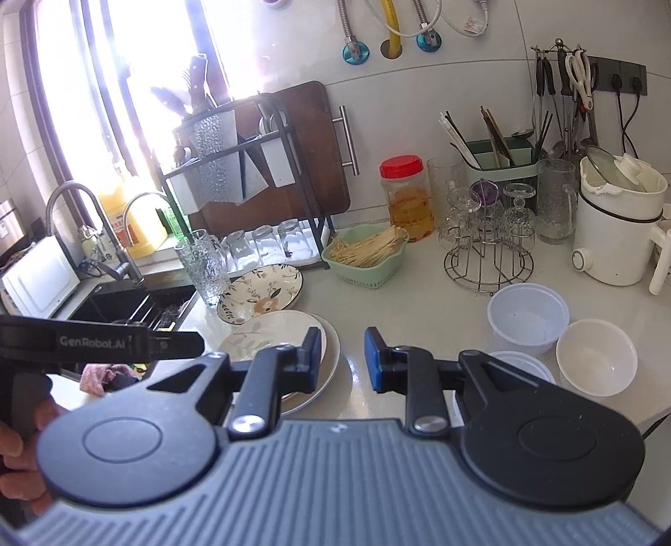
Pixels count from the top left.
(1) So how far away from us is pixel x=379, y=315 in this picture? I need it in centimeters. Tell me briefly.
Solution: Looking through the camera, pixel x=379, y=315 is about 49.3 cm away.
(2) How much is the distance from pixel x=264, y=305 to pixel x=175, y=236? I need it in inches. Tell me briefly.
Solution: Pixel x=264, y=305 and pixel x=175, y=236 are 23.4 in apart.
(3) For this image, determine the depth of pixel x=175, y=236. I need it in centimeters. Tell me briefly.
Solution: The camera is separated from pixel x=175, y=236 by 96.4 cm.
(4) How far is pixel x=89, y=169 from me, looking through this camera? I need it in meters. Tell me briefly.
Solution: The estimated depth of pixel x=89, y=169 from the camera is 0.881 m.
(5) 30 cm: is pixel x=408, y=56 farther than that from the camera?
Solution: Yes.
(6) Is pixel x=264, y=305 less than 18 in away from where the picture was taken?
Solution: No.
